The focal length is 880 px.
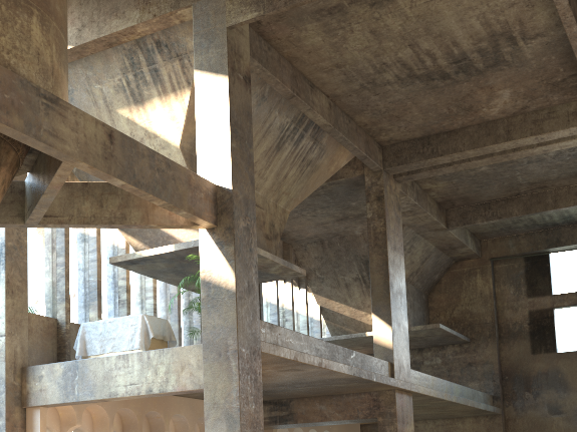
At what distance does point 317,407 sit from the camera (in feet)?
64.8

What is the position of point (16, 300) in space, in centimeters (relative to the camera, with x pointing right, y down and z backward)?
(-478, 144, -1523)

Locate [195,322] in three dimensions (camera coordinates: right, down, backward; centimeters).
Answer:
(-218, 247, -2060)

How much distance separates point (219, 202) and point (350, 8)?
400 centimetres

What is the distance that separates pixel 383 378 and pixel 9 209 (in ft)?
28.5

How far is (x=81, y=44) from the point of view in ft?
51.0

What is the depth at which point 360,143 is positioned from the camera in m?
19.5

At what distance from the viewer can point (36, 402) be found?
48.0 feet

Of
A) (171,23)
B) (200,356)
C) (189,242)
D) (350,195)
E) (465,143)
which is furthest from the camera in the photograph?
(350,195)

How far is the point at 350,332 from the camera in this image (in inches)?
1074

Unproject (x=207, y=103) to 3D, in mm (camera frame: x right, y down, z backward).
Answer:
(-1259, -1687, -14031)

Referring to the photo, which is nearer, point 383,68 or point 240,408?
point 240,408

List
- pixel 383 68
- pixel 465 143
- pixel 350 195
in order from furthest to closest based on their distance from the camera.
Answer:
pixel 350 195
pixel 465 143
pixel 383 68

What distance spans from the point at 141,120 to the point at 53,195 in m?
4.61

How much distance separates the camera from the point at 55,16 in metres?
11.1

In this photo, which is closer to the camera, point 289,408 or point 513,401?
point 289,408

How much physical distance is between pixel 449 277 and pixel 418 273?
1855mm

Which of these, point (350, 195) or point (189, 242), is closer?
point (189, 242)

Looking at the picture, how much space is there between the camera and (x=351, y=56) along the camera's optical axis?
54.6ft

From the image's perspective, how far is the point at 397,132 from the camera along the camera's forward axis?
20.0 meters

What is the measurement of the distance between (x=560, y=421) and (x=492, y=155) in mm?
10297

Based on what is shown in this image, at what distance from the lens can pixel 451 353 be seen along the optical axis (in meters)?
28.1

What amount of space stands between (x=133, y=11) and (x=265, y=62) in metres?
2.33
